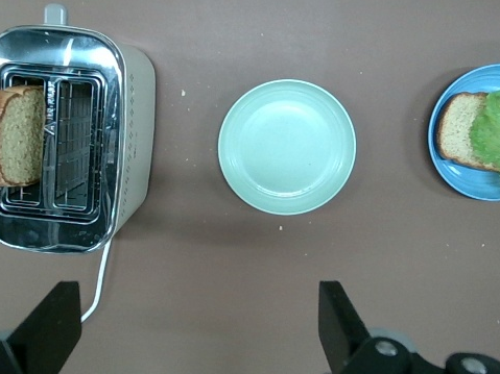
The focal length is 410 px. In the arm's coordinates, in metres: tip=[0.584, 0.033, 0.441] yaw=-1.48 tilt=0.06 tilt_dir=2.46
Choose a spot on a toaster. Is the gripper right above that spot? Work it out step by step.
Toaster: pixel (96, 79)
Where the gripper would land: (232, 140)
Gap right in the picture ≈ -0.134 m
Gap up in the picture ≈ 0.090 m
Picture right, in the arm's axes = (cos(yaw), sin(yaw)) = (cos(-1.48), sin(-1.48)) = (0.091, -0.996)
Picture up, in the arm's axes = (-sin(yaw), cos(yaw)) = (0.996, 0.091)
Move = gap right × picture right + gap up × picture up = -0.134 × (0.091, -0.996) + 0.090 × (0.996, 0.091) = (0.077, 0.142) m
New position = tip + move = (0.584, 0.033) + (0.077, 0.142) = (0.661, 0.175) m
Length of the move = √(0.077² + 0.142²) = 0.162 m
Lined up (within 0.02 m)? 0.162 ≥ 0.02, so no
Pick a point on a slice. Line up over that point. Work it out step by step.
Slice: pixel (13, 116)
Where the gripper would land: (232, 140)
Gap right in the picture ≈ -0.213 m
Gap up in the picture ≈ 0.056 m
Picture right, in the arm's axes = (cos(yaw), sin(yaw)) = (cos(-1.48), sin(-1.48)) = (0.091, -0.996)
Picture up, in the arm's axes = (-sin(yaw), cos(yaw)) = (0.996, 0.091)
Move = gap right × picture right + gap up × picture up = -0.213 × (0.091, -0.996) + 0.056 × (0.996, 0.091) = (0.036, 0.217) m
New position = tip + move = (0.584, 0.033) + (0.036, 0.217) = (0.620, 0.250) m
Length of the move = √(0.036² + 0.217²) = 0.220 m
Already lined up (within 0.02 m)? 0.220 ≥ 0.02, so no
